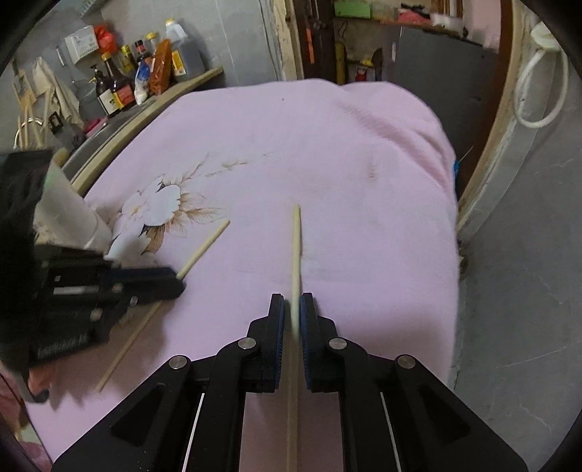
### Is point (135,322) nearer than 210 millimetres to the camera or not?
yes

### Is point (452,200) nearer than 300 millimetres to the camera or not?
yes

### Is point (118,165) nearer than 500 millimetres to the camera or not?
yes

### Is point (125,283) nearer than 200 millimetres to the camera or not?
yes

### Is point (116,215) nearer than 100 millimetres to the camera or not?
no

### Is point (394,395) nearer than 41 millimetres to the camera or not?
no

